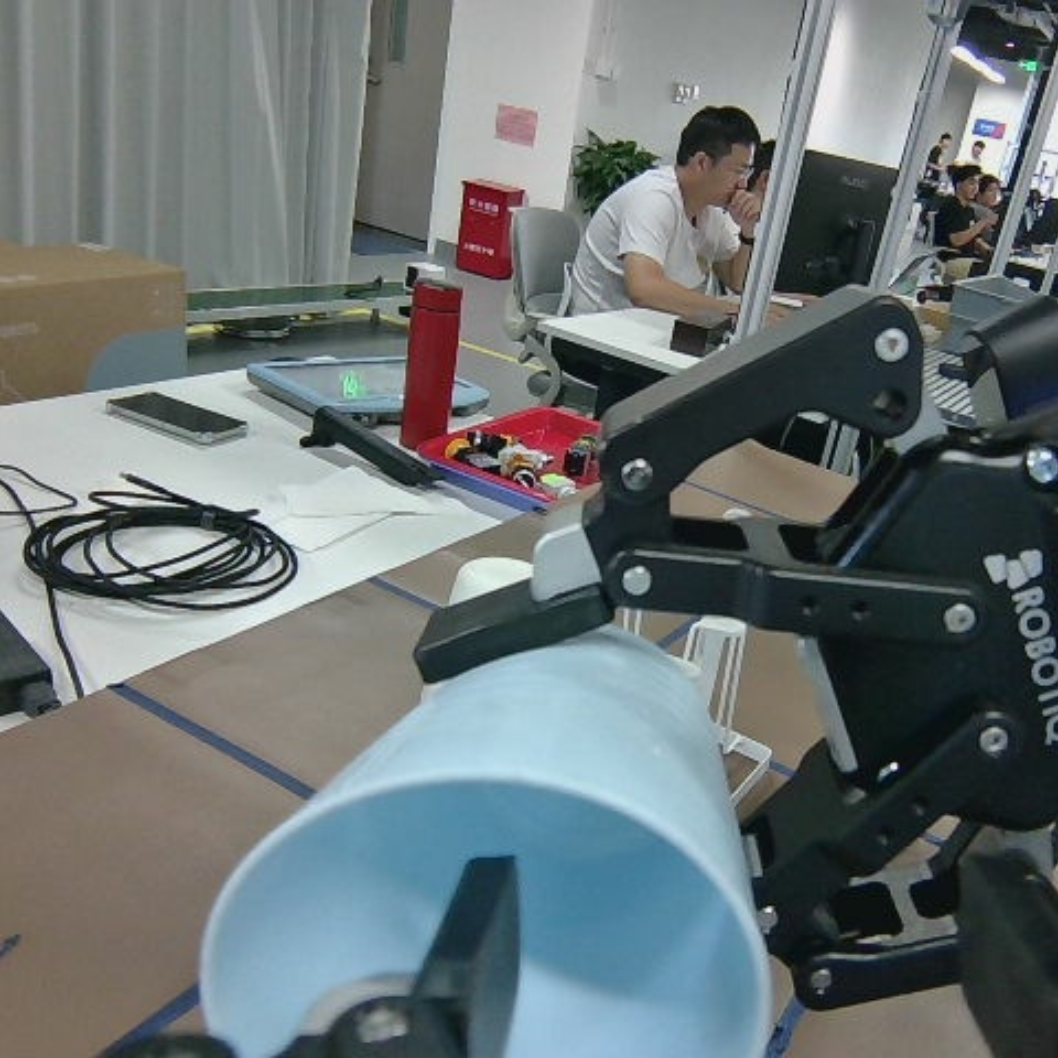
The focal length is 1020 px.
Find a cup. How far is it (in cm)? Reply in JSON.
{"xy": [565, 759], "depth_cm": 13.8}
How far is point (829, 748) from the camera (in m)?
0.20
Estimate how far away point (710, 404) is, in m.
0.17
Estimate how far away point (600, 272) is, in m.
2.76
